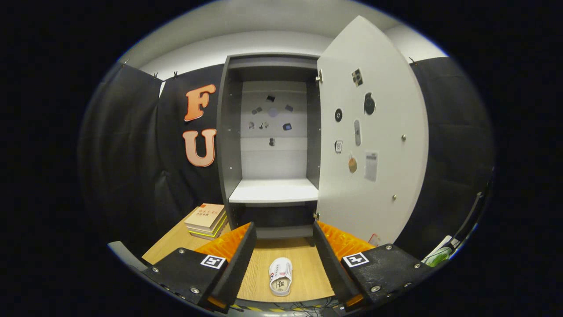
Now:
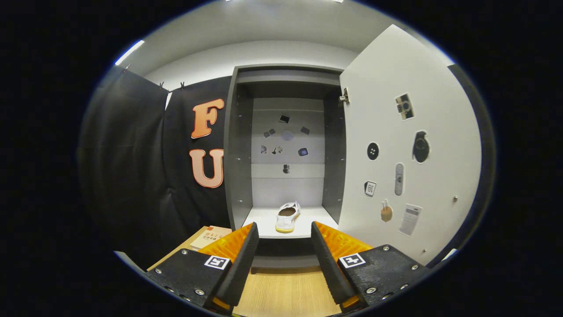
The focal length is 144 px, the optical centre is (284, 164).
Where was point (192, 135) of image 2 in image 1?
[185, 118]
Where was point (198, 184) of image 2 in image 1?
[190, 164]
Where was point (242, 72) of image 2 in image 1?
[233, 60]
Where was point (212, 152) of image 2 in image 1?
[204, 132]
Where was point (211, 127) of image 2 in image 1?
[203, 110]
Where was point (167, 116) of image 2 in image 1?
[161, 103]
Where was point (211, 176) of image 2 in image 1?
[203, 155]
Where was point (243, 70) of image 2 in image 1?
[234, 58]
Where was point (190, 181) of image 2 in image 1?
[183, 161]
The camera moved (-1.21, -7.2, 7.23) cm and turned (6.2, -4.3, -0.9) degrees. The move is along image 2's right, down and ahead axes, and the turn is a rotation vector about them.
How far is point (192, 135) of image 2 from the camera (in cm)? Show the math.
Match in image 1: (185, 118)
Lens distortion: too large to triangulate
Depth: about 89.1 cm
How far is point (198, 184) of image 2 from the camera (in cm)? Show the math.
Match in image 1: (190, 164)
Lens distortion: too large to triangulate
Depth: about 90.6 cm
